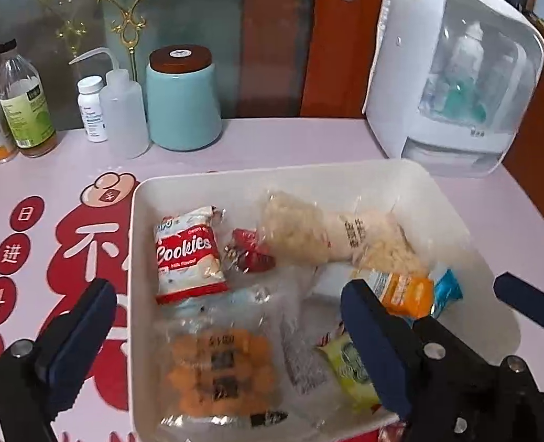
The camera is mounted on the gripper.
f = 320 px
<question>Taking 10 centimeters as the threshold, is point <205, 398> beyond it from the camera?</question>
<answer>Yes</answer>
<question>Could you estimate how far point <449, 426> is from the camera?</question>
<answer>Estimated at 5.3 centimeters.</answer>
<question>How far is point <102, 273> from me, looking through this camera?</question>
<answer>Close to 30.4 centimeters.</answer>
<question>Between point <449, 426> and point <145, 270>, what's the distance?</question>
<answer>Somewhere around 24.3 centimeters.</answer>
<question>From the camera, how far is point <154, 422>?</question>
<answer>I'd say 17.0 centimeters.</answer>
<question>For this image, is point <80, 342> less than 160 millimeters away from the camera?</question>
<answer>Yes</answer>
